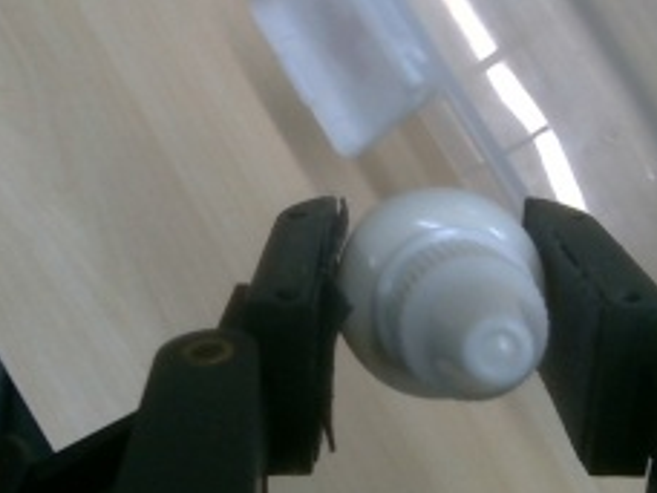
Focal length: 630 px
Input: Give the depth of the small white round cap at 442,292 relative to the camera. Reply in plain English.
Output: About 8 centimeters.
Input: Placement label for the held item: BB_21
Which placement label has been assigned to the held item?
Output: BB_21
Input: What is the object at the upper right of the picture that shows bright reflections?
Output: A clear plastic container
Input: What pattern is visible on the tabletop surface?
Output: A light wood grain
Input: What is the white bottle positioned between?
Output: The two black gripper jaws
